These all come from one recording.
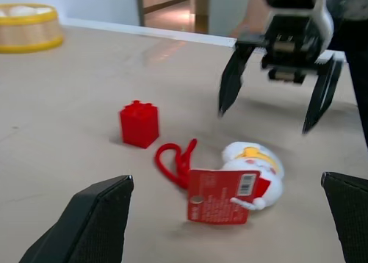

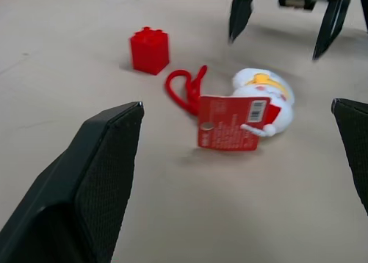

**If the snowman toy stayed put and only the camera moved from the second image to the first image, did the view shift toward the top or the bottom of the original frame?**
the top

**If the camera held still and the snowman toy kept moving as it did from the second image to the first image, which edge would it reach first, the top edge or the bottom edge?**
the bottom edge

